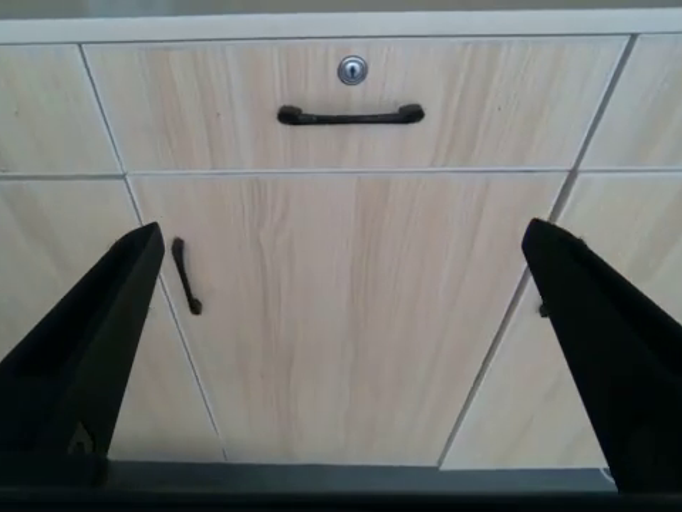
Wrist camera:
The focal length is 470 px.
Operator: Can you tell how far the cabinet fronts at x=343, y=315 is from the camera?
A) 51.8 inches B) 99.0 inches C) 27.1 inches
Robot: C
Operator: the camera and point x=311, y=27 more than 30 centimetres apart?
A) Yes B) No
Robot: A
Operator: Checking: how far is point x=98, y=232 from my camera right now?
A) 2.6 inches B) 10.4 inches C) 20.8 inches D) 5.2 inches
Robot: C
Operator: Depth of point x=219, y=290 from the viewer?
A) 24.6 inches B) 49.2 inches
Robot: A
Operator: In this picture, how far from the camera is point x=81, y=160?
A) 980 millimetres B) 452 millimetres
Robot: B
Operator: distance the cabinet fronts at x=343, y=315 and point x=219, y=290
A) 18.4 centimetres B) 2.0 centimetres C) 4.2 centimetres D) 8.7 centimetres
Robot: A
